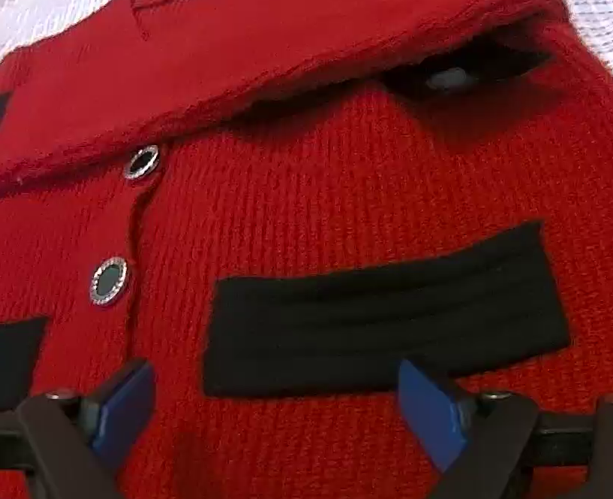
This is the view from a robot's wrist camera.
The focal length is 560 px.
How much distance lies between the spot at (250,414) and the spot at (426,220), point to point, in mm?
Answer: ~91 mm
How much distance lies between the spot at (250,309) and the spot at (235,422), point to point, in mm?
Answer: ~41 mm
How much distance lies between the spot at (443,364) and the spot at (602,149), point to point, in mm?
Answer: ~104 mm
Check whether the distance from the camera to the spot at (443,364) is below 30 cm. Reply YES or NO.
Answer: YES
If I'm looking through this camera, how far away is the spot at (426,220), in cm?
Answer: ~19.7 cm
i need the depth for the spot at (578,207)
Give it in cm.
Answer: ~17.8 cm
